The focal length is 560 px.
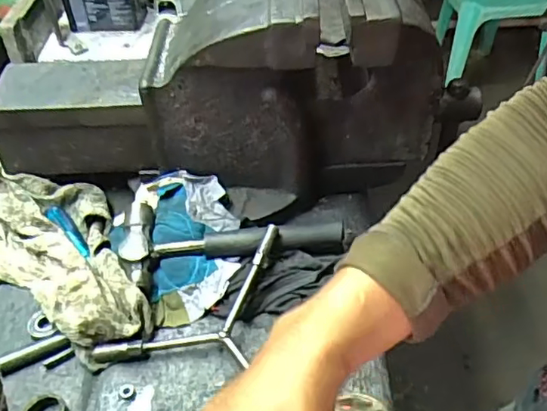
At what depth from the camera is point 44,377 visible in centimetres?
56.2

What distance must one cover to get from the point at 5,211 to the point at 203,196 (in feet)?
0.771

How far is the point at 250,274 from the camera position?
593mm

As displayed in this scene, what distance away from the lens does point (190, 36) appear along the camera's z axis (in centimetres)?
59.7

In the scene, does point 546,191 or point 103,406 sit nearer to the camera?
point 546,191

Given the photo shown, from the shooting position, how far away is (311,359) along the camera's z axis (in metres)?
0.257

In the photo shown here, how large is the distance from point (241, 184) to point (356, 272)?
0.415m

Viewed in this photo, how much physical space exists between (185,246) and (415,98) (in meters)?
0.306

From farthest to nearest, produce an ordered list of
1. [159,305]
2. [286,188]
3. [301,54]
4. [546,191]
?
[286,188]
[159,305]
[301,54]
[546,191]

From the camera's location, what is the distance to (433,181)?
32.0cm

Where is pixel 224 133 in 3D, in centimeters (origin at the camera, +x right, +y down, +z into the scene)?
(-5.5, -8.1, 63.5)

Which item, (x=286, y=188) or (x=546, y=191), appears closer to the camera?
(x=546, y=191)

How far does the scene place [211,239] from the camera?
0.626 metres

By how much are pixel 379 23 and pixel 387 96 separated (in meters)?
0.125

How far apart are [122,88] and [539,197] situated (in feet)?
1.617

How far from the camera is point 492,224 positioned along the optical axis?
0.303 metres

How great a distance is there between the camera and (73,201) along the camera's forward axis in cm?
72.2

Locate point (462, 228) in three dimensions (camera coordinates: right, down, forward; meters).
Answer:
(0.102, 0.012, 0.299)

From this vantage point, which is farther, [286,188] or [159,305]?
[286,188]

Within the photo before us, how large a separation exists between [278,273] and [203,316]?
0.092 m

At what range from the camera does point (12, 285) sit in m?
0.648

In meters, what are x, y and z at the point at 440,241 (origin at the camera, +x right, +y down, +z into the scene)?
(0.088, 0.019, 0.294)

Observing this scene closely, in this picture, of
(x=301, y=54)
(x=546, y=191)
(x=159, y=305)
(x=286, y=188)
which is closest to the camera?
(x=546, y=191)
